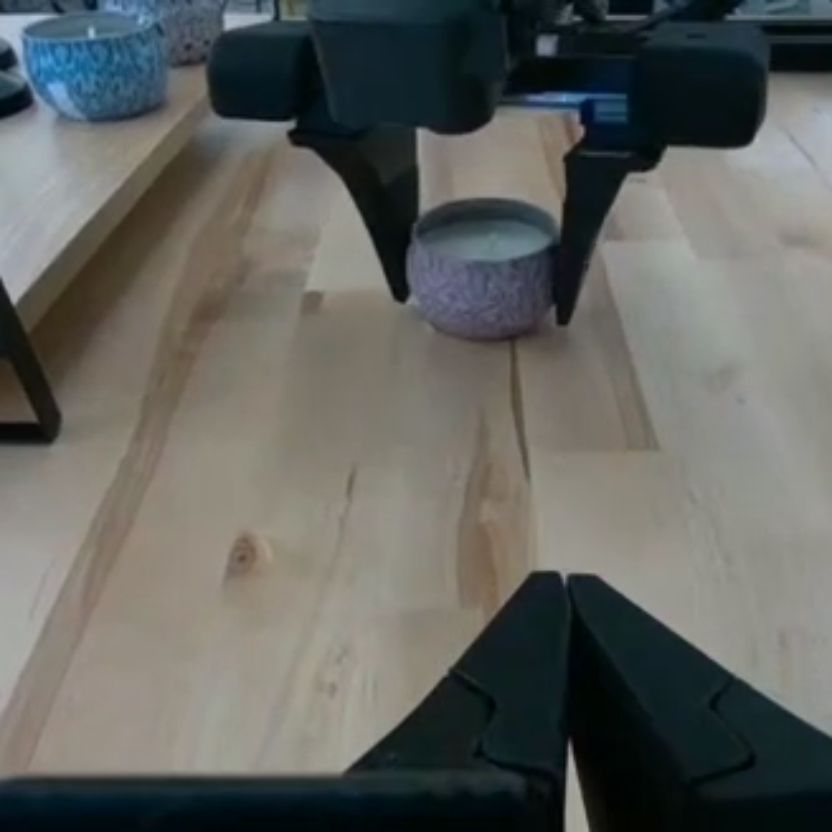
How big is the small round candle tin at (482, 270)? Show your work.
Physical size ≈ 5.4 cm
Opposite edges: (409, 270), (551, 270)
Apparent size = 551 − 409 = 142 px
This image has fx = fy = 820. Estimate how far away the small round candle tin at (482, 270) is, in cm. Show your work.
Depth = focal length × physical size / apparent size = 820 × 5.4 / 142 = 31.2 cm
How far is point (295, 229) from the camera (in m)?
0.396
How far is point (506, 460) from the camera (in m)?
0.267
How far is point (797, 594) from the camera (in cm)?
22.4
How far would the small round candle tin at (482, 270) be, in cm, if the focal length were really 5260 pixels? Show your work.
Depth = focal length × physical size / apparent size = 5260 × 5.4 / 142 = 200.0 cm
